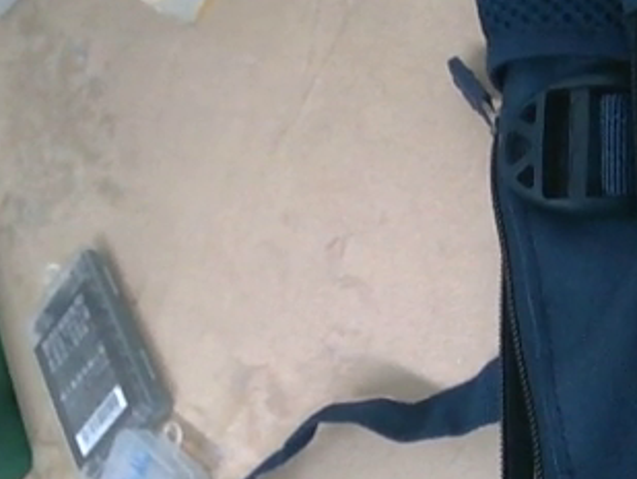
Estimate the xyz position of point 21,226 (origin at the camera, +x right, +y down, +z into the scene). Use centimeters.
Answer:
(-14.4, -0.5, 41.9)

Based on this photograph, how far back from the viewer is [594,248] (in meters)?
0.19

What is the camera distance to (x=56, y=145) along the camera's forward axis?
0.41 metres

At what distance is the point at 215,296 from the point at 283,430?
6.3 cm

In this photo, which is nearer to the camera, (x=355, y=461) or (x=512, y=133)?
(x=512, y=133)

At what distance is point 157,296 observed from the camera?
1.104ft

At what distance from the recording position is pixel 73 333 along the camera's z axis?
1.162 ft

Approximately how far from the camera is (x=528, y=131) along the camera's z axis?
195 mm

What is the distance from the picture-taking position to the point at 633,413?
0.17 m

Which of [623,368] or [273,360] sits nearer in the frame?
[623,368]

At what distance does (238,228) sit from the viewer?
311 millimetres

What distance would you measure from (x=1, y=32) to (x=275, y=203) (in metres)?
0.25

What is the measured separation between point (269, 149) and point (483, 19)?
0.12 metres

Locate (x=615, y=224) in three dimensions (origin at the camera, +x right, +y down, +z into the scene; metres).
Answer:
(0.070, -0.004, 0.186)

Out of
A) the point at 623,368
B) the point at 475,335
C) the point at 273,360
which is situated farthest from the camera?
the point at 273,360

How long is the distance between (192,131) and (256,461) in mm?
137

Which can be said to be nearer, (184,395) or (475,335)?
(475,335)

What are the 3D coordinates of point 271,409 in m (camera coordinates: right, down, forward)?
(-0.016, 0.059, 0.282)

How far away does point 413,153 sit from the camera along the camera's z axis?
0.861 ft

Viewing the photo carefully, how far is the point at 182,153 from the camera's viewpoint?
34.3 centimetres

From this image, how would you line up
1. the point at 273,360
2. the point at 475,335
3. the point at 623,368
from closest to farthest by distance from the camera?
the point at 623,368 → the point at 475,335 → the point at 273,360

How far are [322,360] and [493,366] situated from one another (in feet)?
0.22

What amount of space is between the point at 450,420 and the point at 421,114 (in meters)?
0.10
